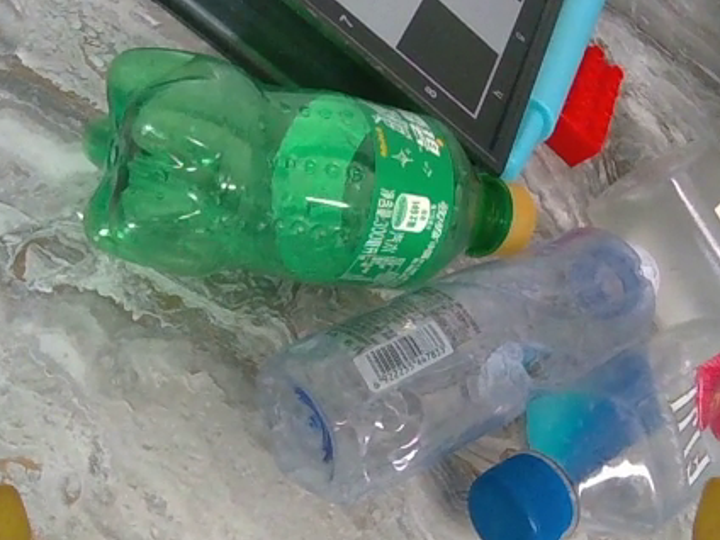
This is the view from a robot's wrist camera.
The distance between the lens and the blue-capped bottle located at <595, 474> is 22 cm.
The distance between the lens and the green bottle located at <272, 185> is 18 cm.
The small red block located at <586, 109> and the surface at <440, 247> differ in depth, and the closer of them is the surface at <440, 247>.
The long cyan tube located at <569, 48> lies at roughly 32 cm from the camera.
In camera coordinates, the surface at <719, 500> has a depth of 9 cm.
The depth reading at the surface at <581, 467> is 22 cm.
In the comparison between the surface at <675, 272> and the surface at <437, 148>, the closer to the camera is the surface at <437, 148>.
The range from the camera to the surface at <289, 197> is 18 cm.
